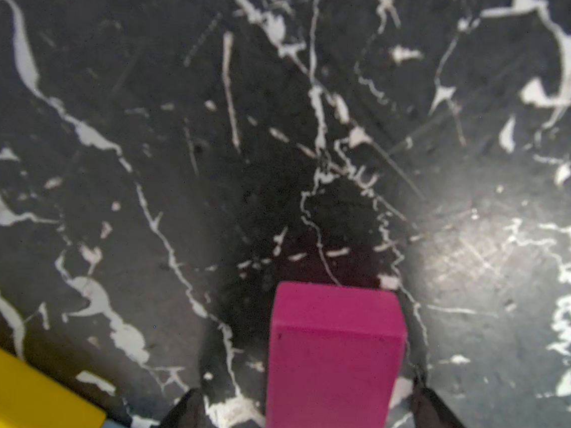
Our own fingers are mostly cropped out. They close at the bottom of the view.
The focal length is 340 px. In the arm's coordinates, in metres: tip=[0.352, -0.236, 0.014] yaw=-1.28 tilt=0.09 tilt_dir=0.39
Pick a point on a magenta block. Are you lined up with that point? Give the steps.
Magenta block: pixel (331, 392)
Spot straight below the gripper: (312, 407)
Offset right in the picture ≈ 0.005 m
Offset up in the picture ≈ 0.020 m
Picture right, in the arm's axes = (cos(yaw), sin(yaw)) = (cos(-1.28), sin(-1.28)) = (0.287, -0.958)
Picture up, in the arm's axes = (-sin(yaw), cos(yaw)) = (0.958, 0.287)
Move = offset right × picture right + offset up × picture up = 0.005 × (0.287, -0.958) + 0.020 × (0.958, 0.287) = (0.021, 0.001) m
Target = tip + move = (0.352, -0.236) + (0.021, 0.001) = (0.373, -0.235) m
Length of the move = √(0.021² + 0.001²) = 0.021 m
Lined up (within 0.02 m)? 0.021 ≥ 0.02, so no
